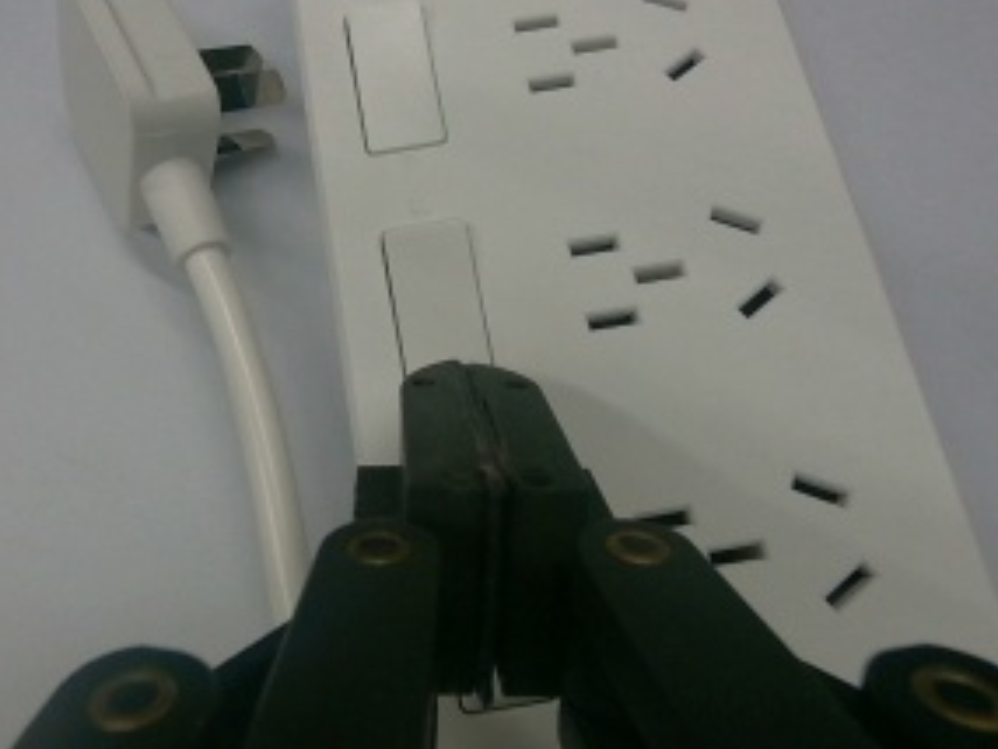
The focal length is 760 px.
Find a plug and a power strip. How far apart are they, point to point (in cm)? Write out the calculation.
Plug: at (152, 89), depth ≈ 12.3 cm
Power strip: at (590, 211), depth ≈ 12.2 cm
Gap in the image plane ≈ 7.4 cm
Depth gap = 12.3 − 12.2 = 0.1 cm
Total distance = √(gap in the image plane² + depth gap²) = √(7.4² + 0.1²) = 7.4 cm
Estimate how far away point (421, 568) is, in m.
0.067
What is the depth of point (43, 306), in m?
0.150
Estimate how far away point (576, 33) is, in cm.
13.2
